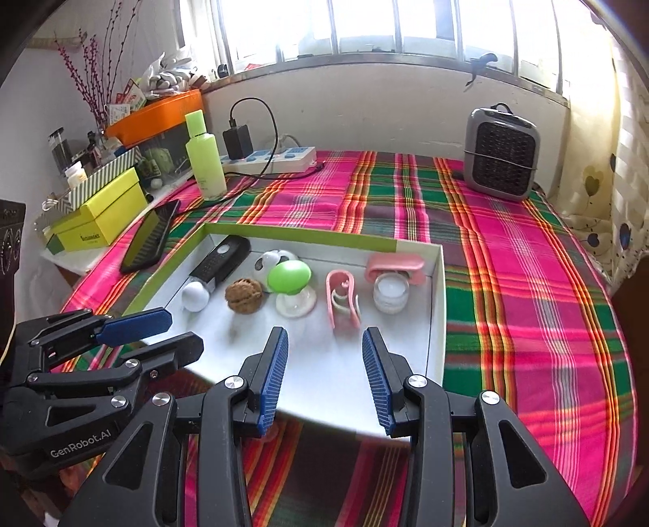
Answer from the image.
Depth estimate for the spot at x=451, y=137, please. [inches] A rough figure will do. Roughly 18 in
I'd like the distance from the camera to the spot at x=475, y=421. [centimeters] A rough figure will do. Roughly 6 cm
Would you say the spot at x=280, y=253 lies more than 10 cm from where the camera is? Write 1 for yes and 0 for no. 1
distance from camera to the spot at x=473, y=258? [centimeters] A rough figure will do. Roughly 22 cm
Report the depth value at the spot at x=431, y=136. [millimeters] Roughly 465 mm
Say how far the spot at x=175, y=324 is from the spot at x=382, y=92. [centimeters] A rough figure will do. Roughly 56 cm
